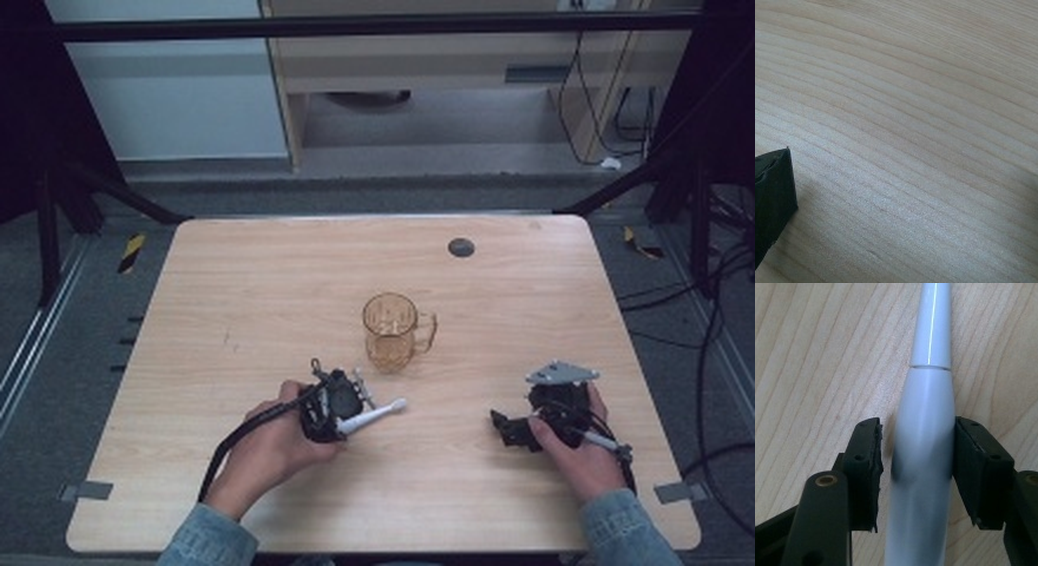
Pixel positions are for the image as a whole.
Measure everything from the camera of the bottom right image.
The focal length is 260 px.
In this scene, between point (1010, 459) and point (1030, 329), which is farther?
point (1030, 329)

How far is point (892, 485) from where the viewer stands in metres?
0.091

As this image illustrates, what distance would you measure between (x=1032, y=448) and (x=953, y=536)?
0.052m

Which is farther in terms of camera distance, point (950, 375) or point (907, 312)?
point (907, 312)

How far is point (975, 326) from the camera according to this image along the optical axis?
0.105 meters

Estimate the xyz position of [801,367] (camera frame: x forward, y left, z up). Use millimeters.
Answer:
(121, 45, 27)

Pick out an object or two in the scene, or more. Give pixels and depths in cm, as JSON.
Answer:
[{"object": "rod", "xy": [928, 401], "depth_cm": 8.5}]

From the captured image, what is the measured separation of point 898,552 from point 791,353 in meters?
0.099

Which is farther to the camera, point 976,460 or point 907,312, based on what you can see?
point 907,312

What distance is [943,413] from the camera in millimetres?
86

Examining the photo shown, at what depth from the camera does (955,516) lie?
0.115m

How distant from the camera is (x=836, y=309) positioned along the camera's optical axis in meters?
0.115

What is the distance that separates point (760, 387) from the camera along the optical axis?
0.413ft

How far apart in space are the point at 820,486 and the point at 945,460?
4.2 cm

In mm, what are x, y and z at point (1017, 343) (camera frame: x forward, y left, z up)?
(103, -48, 32)

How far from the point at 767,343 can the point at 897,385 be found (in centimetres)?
6.7

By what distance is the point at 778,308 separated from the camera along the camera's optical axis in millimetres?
120

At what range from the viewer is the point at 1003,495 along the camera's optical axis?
0.072 m
